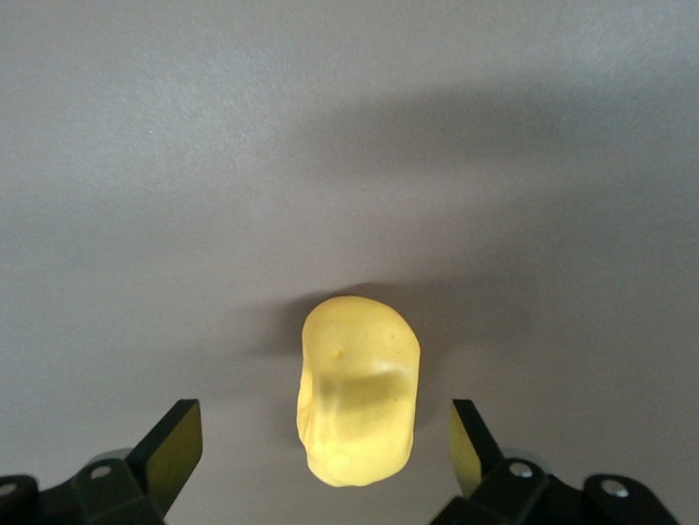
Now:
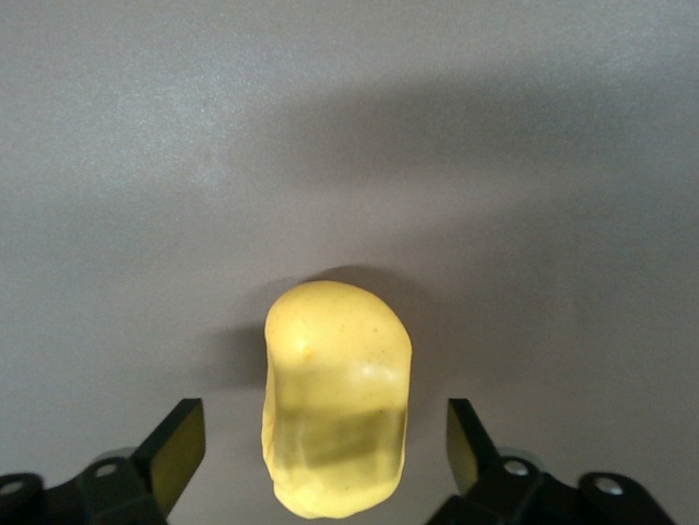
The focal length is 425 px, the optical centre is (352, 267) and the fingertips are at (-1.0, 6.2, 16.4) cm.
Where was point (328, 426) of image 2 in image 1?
[355, 411]
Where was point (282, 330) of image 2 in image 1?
[318, 335]
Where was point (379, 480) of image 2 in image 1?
[394, 455]
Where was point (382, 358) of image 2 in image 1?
[398, 358]
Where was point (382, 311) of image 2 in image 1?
[398, 320]
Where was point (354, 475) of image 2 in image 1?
[374, 451]
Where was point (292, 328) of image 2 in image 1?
[326, 334]
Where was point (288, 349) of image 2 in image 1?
[323, 350]
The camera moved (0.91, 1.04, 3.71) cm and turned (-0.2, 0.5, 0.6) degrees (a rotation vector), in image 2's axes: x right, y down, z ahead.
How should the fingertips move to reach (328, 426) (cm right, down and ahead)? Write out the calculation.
Match in image 1: (355, 411)
Lens distortion: small
Without the rotation = (355, 411) rotated by (0.2, -0.5, -0.6) degrees = (353, 409)
Parallax in x = 353 - 328 = 25 px
Pixels from centre = 353 - 352 = 1 px
Depth = (focal length × move right - pixels from centre × move ahead) / parallax = (425 × 0.91 - 1 × 3.71) / 25 = (386.75 - 3.71) / 25 = 383.04 / 25 = 15.3 cm
Right of the camera = (x - centre x) × depth / focal length = (328 - 352) × 15.3 / 425 = -0.9 cm
Down from the camera = (y - centre y) × depth / focal length = (426 - 267) × 15.3 / 425 = 5.7 cm
From the fingertips = (right, down, depth) - fingertips = (-0.9, 5.7, 15.3) - (-1.0, 6.2, 16.4) = (0.1, -0.5, -1.1) cm
Between the fingers? yes
